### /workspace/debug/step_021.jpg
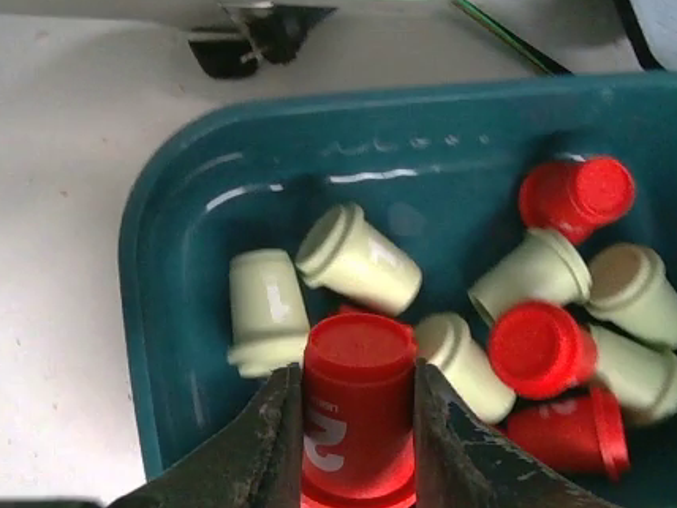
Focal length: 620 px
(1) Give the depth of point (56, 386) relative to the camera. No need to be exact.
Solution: 240 mm
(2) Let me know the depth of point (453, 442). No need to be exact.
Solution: 99 mm
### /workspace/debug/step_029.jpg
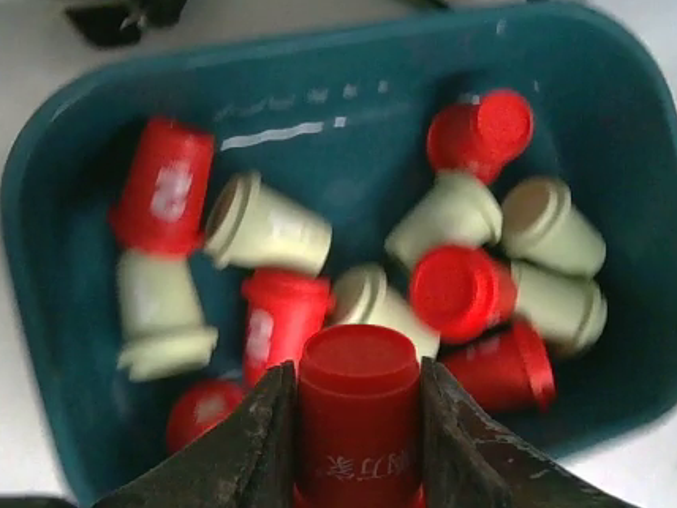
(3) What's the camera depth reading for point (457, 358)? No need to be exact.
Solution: 260 mm
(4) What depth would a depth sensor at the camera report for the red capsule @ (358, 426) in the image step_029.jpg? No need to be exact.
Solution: 123 mm
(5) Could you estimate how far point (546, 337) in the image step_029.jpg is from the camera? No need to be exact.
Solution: 264 mm
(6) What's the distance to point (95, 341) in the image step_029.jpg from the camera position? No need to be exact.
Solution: 229 mm
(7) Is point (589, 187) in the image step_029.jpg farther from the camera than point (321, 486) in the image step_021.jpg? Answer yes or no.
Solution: yes
